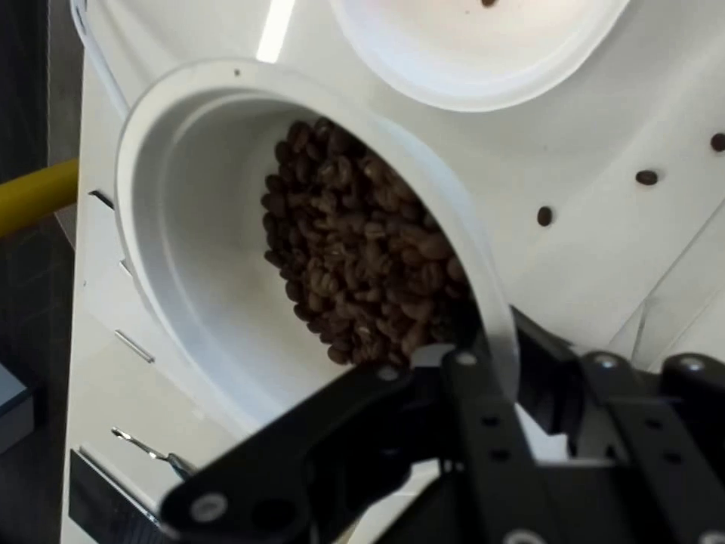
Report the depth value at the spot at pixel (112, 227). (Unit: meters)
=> In camera coordinates, the spot at pixel (112, 227) has a depth of 0.588 m.
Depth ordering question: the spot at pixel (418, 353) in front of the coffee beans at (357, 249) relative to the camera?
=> Yes
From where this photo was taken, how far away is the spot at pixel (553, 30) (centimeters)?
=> The range from the camera to the spot at pixel (553, 30) is 28.6 cm.
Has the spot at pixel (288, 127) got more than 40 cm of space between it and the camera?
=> No
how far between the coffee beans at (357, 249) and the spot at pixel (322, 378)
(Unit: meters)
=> The distance separating the coffee beans at (357, 249) and the spot at pixel (322, 378) is roughly 0.075 m.
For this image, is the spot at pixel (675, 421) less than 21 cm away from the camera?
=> Yes
